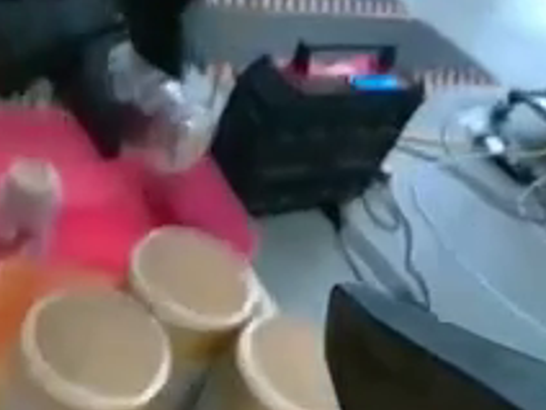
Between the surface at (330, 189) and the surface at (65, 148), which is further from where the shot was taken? As for the surface at (65, 148) and the surface at (330, 189), the farther away is the surface at (330, 189).
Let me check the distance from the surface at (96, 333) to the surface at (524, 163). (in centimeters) Between the surface at (96, 333) and the surface at (524, 163), the distance is 291cm.
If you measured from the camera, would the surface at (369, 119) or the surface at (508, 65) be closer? Depth-wise, of the surface at (369, 119) and the surface at (508, 65), the nearer is the surface at (369, 119).
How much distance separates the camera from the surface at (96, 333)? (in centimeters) The distance from the camera to the surface at (96, 333) is 32cm.
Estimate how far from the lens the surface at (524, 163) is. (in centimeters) The surface at (524, 163) is at a depth of 308cm.
